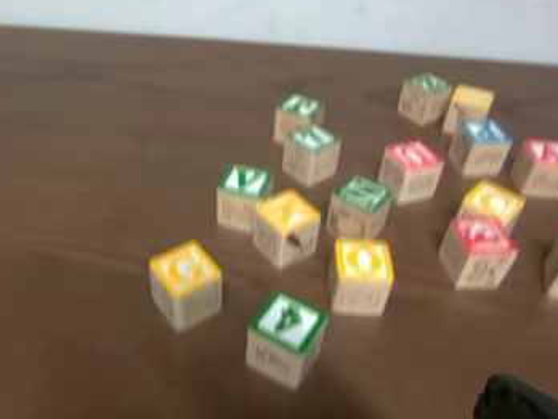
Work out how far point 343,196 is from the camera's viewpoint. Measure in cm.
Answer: ~33.4 cm
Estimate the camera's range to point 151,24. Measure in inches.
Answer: ~22.7 in
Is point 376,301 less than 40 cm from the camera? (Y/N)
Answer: Y
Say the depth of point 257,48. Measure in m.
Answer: ~0.568 m
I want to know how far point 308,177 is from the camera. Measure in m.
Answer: ~0.381 m
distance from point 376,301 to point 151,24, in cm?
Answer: ~43.0 cm
